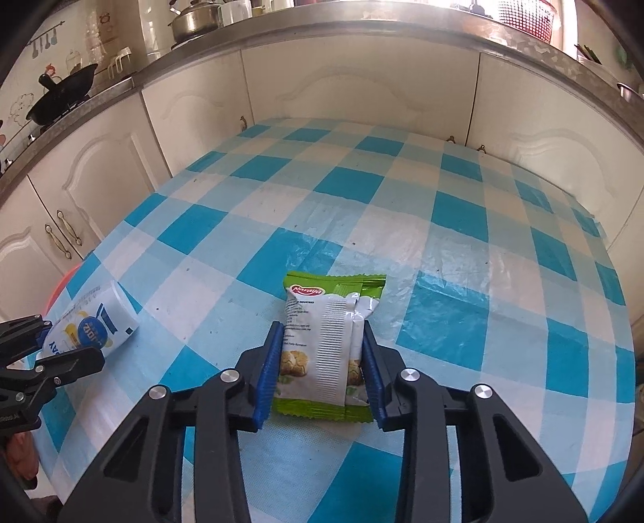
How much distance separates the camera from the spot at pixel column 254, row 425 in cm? about 6.2 cm
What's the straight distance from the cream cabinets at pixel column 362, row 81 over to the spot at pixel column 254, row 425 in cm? about 41.2 cm
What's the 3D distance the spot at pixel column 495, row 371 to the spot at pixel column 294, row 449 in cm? about 11.5 cm
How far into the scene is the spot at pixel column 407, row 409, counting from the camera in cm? about 6.6 cm
